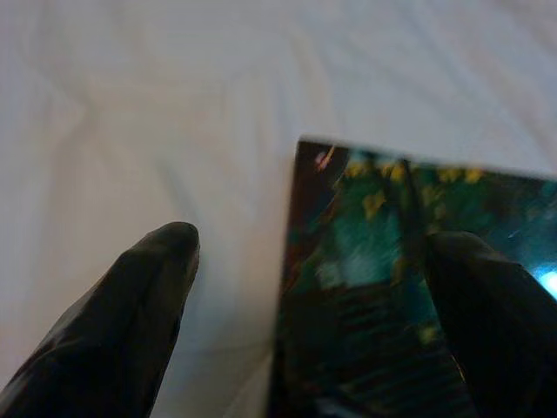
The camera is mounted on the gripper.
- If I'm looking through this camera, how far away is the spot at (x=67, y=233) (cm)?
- Close to 12.0 cm.
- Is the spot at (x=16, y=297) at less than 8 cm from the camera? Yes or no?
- no
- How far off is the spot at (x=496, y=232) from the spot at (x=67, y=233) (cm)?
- They're about 15.8 cm apart.
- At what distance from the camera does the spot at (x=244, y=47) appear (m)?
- Depth: 0.172 m.
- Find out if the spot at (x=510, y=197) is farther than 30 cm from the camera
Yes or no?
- no
